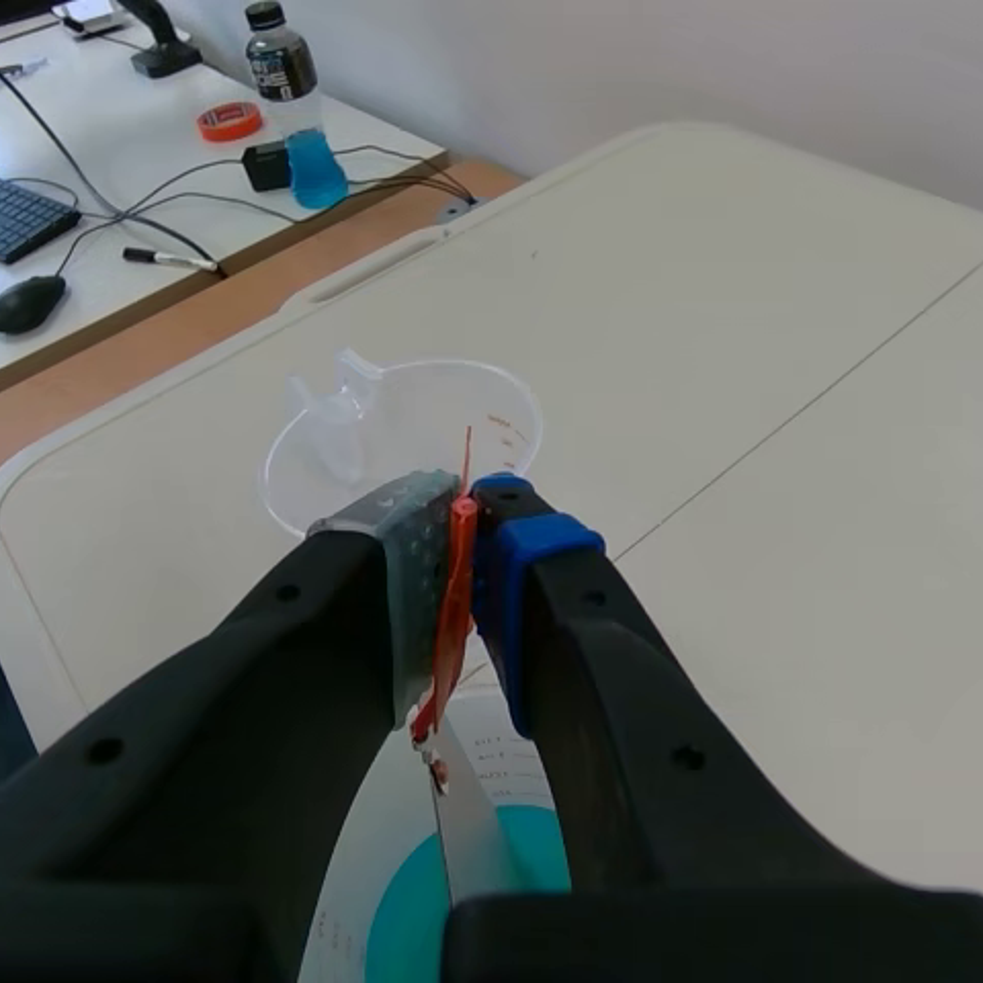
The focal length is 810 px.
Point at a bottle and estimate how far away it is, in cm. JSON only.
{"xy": [277, 52], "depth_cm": 87.7}
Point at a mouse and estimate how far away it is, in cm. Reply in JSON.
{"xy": [27, 302], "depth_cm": 89.4}
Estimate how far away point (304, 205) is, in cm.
101.5
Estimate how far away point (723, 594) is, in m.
0.318
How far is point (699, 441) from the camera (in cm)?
37.4
